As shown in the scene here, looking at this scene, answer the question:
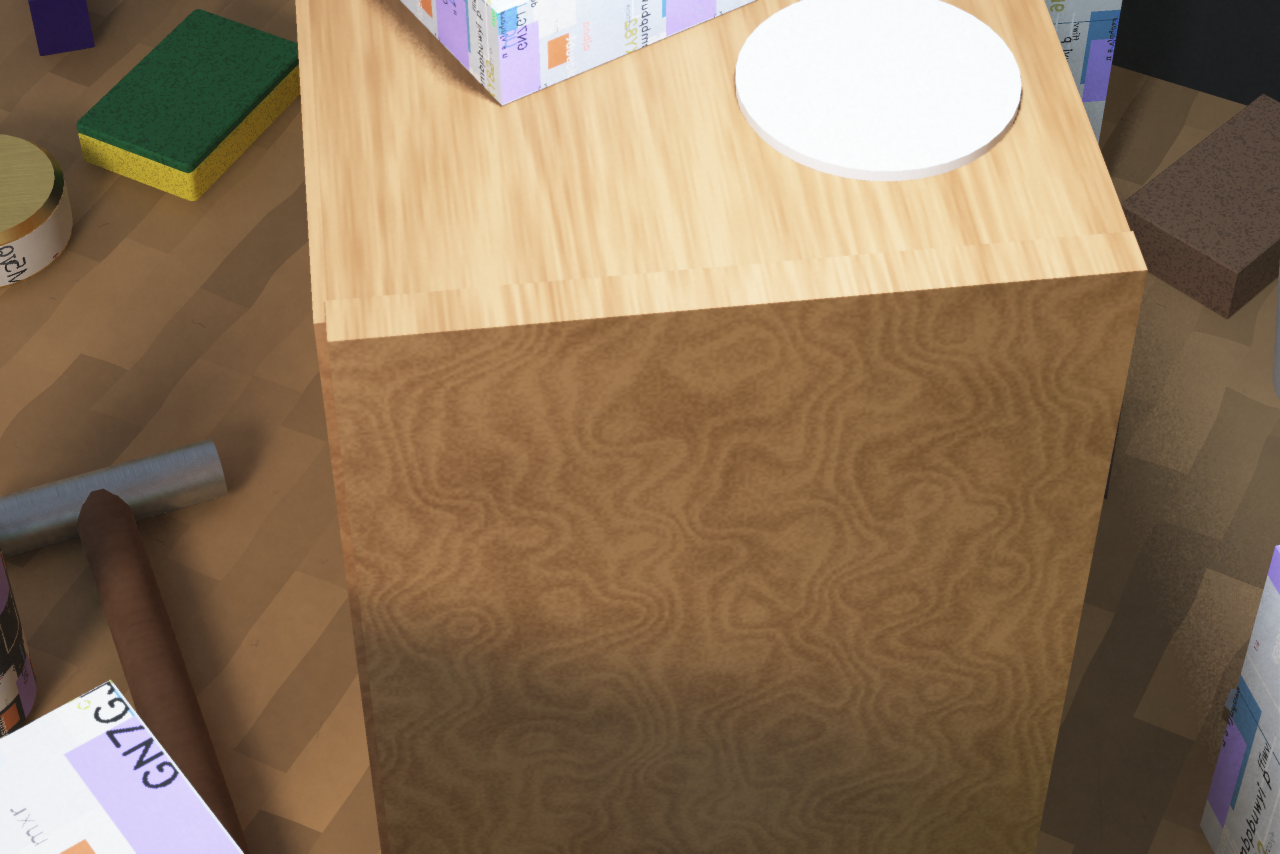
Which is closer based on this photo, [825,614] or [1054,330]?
[1054,330]

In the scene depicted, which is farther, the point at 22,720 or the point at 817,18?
the point at 22,720

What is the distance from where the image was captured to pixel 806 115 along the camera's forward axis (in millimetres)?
772

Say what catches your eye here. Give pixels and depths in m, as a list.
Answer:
- coaster (878, 87): 0.781 m
- box (1216, 213): 1.263 m

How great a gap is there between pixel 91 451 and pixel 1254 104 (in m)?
0.599

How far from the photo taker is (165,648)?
3.576 feet

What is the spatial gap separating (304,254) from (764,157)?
56.2cm

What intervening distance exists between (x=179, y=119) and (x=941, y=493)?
64.5 cm

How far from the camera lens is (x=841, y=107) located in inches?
30.48

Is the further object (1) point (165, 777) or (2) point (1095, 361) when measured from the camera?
(2) point (1095, 361)

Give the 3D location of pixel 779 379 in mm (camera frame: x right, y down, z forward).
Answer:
(40, -14, 745)

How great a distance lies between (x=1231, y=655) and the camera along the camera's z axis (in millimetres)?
1117

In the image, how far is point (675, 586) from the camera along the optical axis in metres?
0.806

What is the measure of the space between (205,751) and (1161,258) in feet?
1.715

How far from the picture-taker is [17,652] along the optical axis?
106.5 cm

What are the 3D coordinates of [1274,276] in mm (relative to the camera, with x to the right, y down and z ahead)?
(309, -73, 1273)

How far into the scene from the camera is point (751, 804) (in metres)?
0.896

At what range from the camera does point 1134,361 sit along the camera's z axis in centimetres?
123.8
